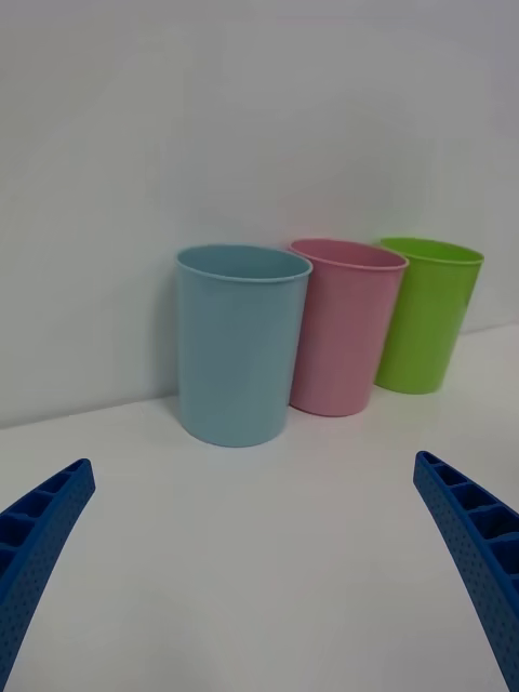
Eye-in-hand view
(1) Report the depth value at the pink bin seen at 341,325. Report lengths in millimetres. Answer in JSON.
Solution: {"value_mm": 551}
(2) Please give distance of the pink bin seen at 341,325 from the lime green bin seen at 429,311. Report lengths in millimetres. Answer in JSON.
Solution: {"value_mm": 168}
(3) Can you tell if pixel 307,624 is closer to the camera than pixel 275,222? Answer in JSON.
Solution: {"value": true}
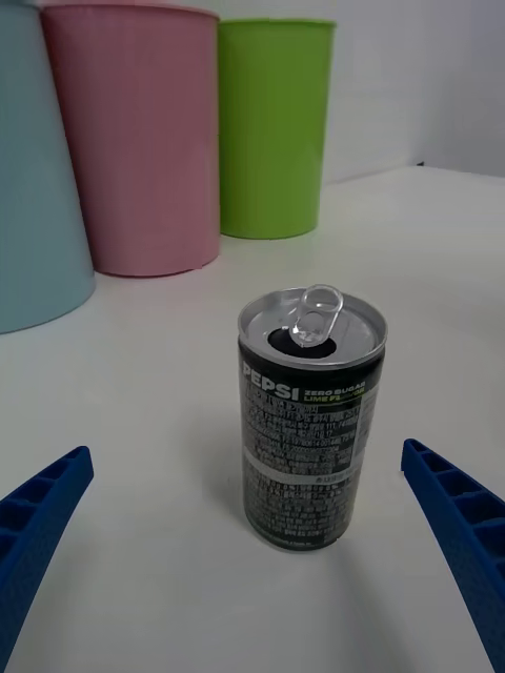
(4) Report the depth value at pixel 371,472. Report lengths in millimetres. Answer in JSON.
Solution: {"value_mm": 212}
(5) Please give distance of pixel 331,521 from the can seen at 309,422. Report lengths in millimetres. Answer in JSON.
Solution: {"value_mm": 60}
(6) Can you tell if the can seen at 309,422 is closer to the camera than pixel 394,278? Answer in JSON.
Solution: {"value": true}
